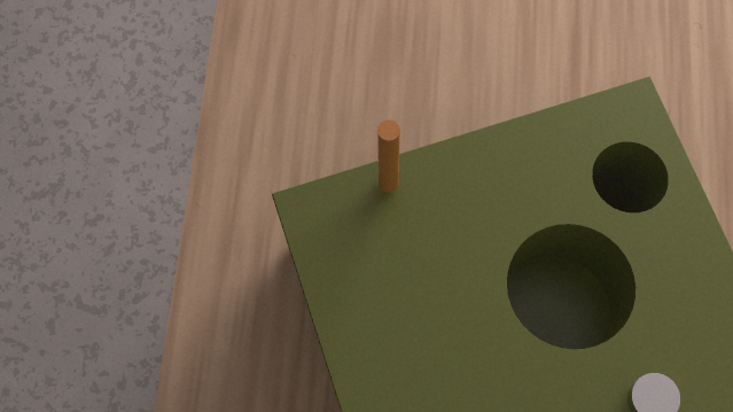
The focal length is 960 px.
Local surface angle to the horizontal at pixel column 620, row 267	90 deg
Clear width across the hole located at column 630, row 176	3.3 cm
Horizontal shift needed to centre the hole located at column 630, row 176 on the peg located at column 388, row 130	10.3 cm
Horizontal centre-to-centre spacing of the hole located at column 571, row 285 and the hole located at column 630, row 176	5.6 cm
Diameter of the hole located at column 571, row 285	5.3 cm
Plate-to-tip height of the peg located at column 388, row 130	5.4 cm
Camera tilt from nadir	20 deg
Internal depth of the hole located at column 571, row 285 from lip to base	4.6 cm
